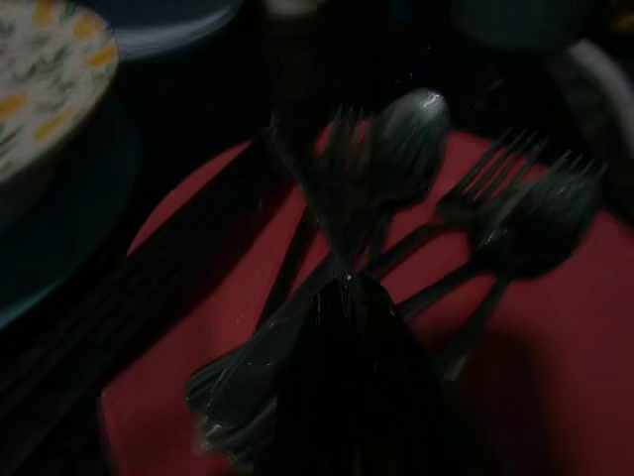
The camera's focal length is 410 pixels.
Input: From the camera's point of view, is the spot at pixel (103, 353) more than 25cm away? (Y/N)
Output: N
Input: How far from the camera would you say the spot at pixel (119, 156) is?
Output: around 20.6cm
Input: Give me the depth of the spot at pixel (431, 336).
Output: around 14.0cm
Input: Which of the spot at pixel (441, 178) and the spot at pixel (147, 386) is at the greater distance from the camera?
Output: the spot at pixel (441, 178)
